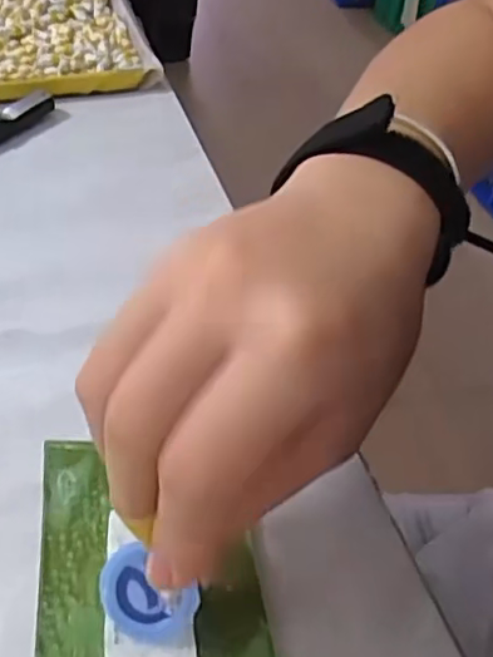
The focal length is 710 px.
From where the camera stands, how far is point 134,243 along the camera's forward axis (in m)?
0.324

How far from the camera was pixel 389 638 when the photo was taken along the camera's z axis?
0.227 m

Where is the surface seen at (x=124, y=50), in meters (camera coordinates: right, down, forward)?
(-0.076, -0.174, 0.426)

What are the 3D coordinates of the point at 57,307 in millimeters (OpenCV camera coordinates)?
(-80, -9, 291)

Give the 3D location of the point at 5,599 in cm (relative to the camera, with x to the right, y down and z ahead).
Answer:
(-7.2, 7.9, 21.1)

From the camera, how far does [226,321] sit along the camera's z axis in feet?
0.545

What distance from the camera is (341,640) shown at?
22.5cm

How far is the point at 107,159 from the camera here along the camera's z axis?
0.364 metres

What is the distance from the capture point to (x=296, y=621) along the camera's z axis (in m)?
0.225

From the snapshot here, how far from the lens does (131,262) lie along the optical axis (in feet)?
1.037

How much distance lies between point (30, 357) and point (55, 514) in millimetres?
69

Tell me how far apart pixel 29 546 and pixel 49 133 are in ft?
0.755

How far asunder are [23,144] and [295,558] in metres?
0.244

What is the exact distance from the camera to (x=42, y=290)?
0.972ft

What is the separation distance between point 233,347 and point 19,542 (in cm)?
10.9

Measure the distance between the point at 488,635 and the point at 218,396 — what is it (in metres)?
0.281

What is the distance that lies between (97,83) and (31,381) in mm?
210

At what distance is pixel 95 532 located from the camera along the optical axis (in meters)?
0.226
